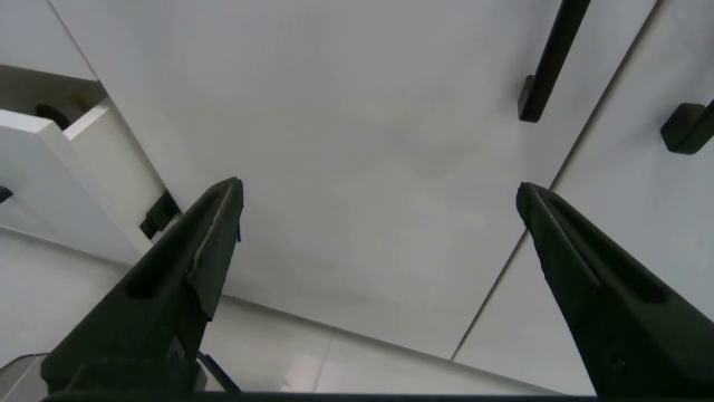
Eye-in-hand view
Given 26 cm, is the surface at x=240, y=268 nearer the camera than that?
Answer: no
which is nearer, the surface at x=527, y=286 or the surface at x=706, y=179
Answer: the surface at x=706, y=179
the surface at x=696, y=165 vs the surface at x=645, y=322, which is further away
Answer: the surface at x=696, y=165
